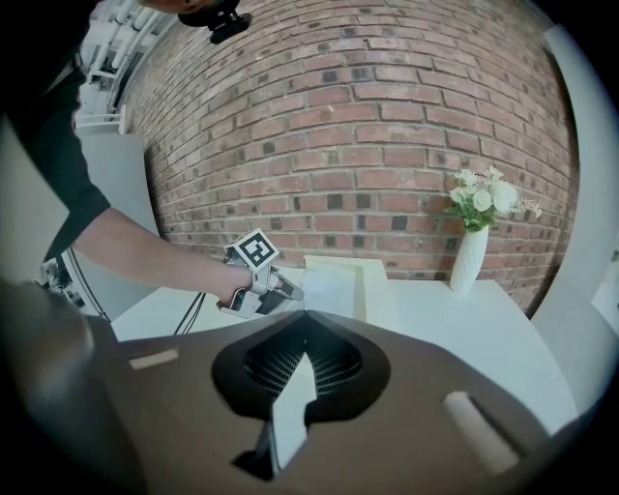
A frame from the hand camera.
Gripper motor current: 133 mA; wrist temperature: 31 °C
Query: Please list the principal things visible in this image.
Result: Arm, marker, wall, table, vase, flowers, gripper
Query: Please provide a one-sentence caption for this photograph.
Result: A person's arm reaches over a white table in front of a brick wall, as seen by a gripper camera.
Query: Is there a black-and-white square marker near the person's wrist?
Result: Yes, there is.
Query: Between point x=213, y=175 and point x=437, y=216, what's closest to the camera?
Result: Point x=437, y=216.
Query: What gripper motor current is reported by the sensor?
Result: 133 mA
